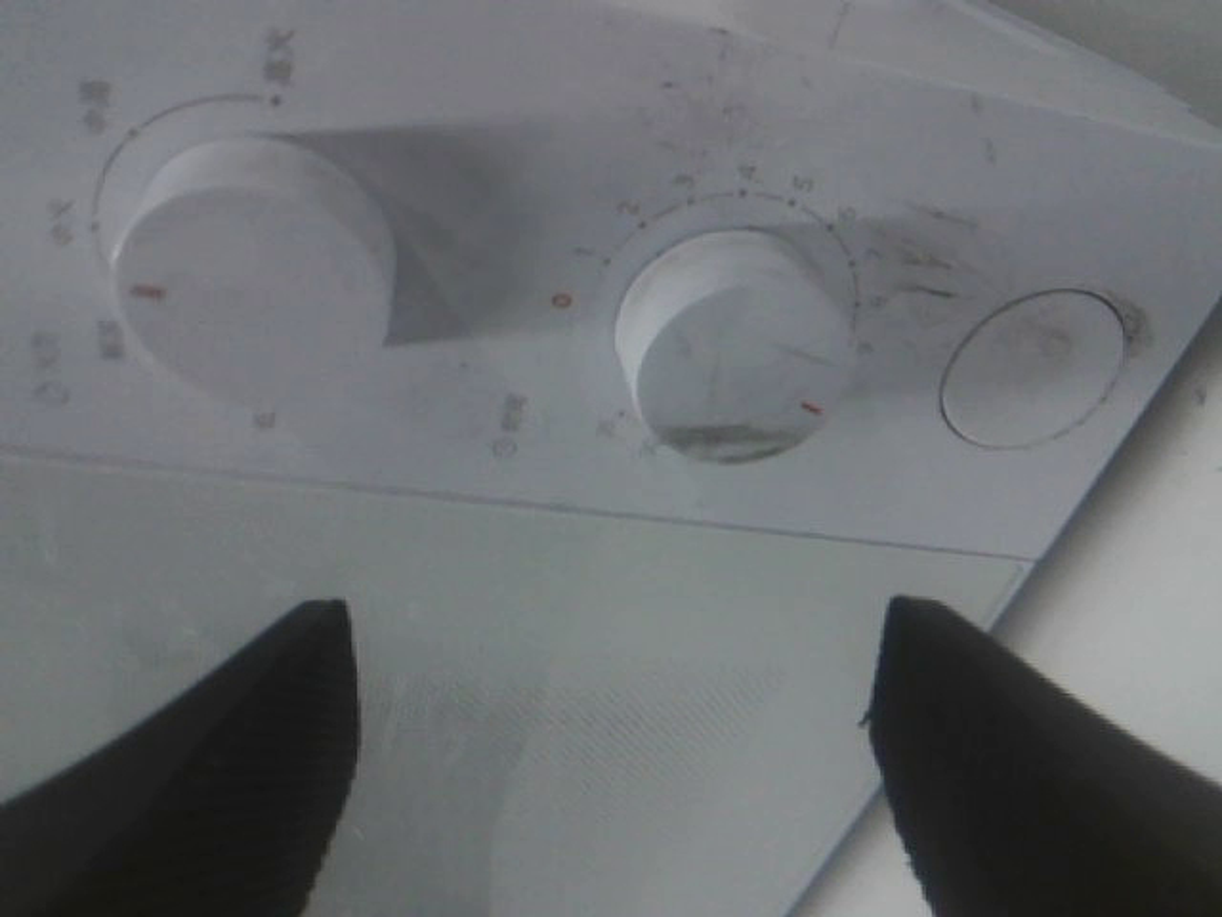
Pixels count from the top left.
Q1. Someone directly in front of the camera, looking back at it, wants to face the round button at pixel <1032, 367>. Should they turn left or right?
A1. left

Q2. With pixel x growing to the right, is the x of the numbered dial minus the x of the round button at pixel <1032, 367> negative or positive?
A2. negative

